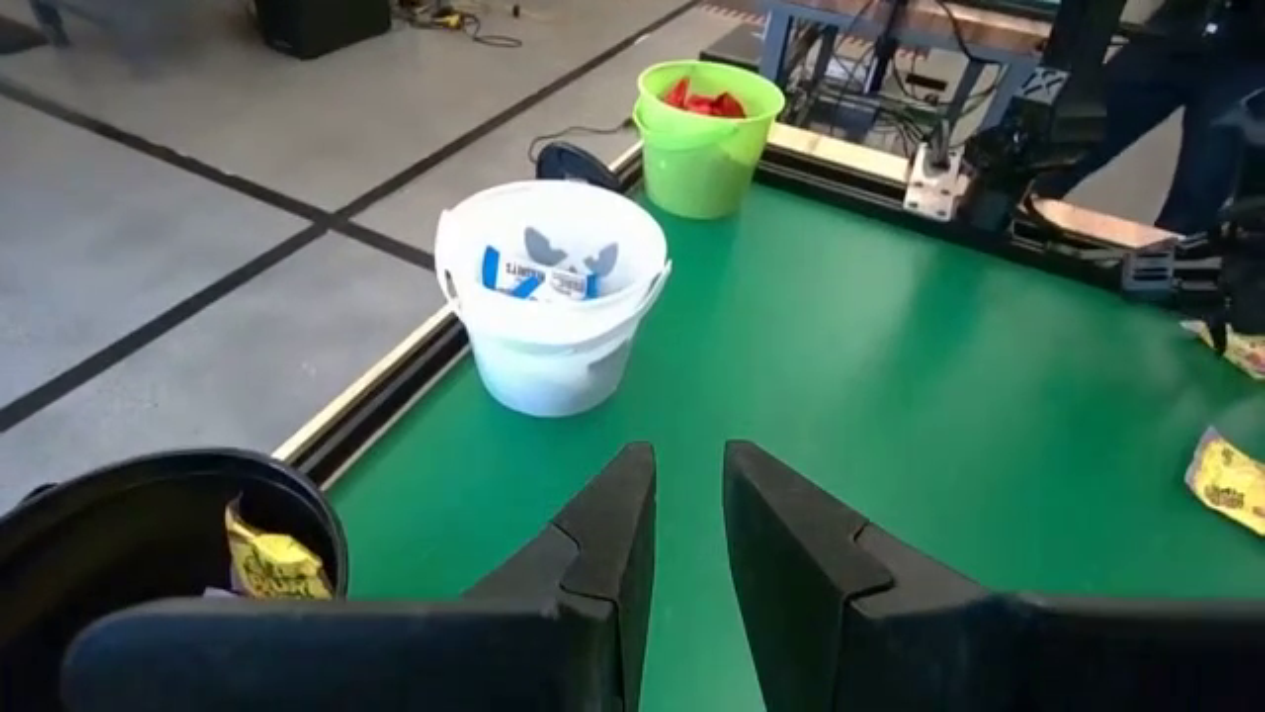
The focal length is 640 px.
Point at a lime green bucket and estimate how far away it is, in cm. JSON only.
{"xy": [700, 149], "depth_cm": 60.6}
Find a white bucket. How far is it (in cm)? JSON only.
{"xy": [550, 347], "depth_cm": 39.4}
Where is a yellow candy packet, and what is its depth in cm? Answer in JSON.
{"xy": [1222, 473], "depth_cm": 47.0}
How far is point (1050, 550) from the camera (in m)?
0.416
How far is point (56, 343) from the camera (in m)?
1.617
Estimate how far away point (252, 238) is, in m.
2.006
